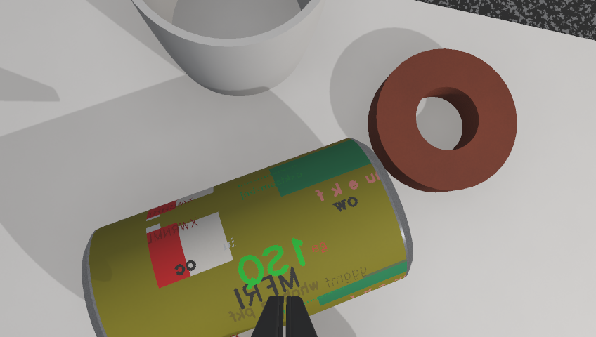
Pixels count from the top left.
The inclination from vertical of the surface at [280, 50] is 1 degree.
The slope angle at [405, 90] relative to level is 0 degrees.
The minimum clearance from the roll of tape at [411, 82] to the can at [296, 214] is 1.5 centimetres.
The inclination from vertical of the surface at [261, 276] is 79 degrees.
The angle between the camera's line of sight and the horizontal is 83 degrees.
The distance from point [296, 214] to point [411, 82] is 10.0 centimetres.
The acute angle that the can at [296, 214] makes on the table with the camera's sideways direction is 21 degrees.
